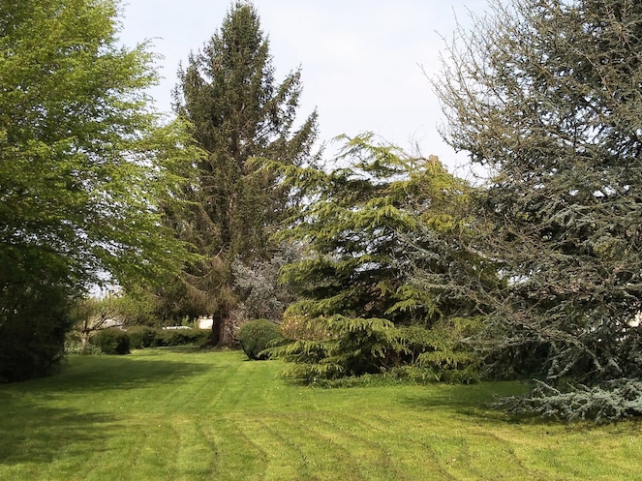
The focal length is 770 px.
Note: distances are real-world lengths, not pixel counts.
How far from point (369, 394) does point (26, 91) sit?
9.63 m

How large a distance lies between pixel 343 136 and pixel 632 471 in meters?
11.8

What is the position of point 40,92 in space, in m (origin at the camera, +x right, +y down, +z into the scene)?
(-5.77, -3.05, 16.14)

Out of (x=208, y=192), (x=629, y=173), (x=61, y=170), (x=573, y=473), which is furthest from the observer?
(x=208, y=192)

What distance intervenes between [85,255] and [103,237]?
0.87 m

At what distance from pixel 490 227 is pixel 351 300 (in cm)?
842

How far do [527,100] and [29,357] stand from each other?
1570 cm

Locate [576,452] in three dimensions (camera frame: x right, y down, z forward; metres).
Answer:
(2.73, 2.26, 8.07)

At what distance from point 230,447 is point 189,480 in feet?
5.65

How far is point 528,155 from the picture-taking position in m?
9.93

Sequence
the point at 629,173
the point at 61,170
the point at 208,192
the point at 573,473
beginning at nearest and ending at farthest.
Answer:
the point at 573,473
the point at 629,173
the point at 61,170
the point at 208,192

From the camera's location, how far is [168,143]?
22.1 metres

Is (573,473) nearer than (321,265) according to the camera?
Yes

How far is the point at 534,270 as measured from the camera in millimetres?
9693

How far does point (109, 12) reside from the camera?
71.5 ft

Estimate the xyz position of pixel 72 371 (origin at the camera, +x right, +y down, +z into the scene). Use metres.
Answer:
(-7.64, 4.03, 24.06)

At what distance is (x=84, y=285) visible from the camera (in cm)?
2158

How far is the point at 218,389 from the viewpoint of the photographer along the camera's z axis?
1723 cm

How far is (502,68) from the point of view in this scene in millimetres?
10265

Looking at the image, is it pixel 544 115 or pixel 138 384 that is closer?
pixel 544 115

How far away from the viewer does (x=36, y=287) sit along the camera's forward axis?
19.6 metres

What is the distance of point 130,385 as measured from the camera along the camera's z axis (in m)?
18.5
